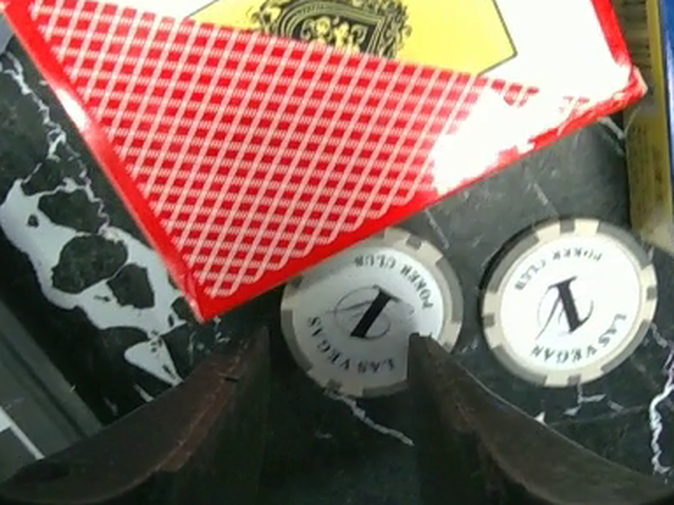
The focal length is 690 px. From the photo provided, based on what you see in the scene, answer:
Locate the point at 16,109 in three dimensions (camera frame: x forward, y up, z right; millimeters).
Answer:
(136, 28, -63)

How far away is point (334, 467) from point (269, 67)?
0.097 meters

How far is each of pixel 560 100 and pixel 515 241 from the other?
0.037m

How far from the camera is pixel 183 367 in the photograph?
15.5 cm

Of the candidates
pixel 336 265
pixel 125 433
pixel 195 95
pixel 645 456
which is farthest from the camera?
pixel 645 456

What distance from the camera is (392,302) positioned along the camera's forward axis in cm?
15.0

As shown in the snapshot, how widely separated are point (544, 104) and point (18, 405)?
114mm

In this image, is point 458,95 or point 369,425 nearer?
point 458,95

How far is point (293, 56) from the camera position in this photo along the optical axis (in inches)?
4.56

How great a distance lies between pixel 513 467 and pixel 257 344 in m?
0.066

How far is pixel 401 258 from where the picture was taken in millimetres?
147

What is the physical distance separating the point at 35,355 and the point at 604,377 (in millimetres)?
125

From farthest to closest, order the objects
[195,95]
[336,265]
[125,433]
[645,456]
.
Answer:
[645,456] → [336,265] → [195,95] → [125,433]

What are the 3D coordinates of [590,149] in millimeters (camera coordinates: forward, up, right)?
(145, 22, 54)

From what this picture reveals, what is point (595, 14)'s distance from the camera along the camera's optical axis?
11.6cm

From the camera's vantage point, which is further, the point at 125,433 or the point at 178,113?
the point at 178,113

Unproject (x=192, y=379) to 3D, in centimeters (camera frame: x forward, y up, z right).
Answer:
(11.1, -2.1, -2.3)

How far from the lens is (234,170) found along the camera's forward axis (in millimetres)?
121

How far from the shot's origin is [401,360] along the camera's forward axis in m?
0.154

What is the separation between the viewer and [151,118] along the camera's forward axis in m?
0.118

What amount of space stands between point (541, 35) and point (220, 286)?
7.2 cm

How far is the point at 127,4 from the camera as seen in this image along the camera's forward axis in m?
0.112

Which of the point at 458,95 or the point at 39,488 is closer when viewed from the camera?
the point at 39,488
